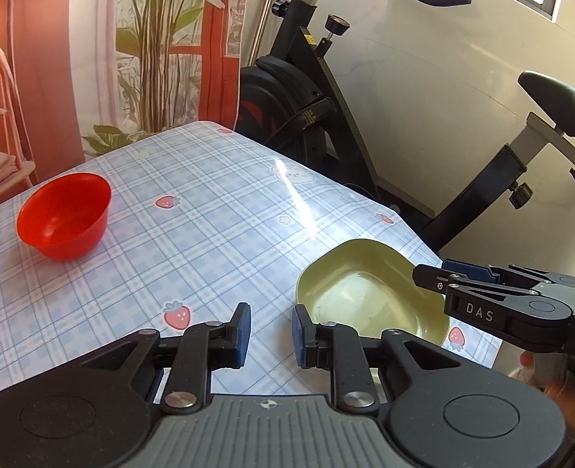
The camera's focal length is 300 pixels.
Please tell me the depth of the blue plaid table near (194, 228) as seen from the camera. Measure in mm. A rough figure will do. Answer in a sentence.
The blue plaid table near (194, 228) sits about 327 millimeters away.
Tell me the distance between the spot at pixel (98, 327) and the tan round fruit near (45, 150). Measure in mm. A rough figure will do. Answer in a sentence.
I can't find the tan round fruit in this picture.
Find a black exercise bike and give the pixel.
(315, 98)
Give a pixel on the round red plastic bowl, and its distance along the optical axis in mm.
(63, 216), 276 millimeters
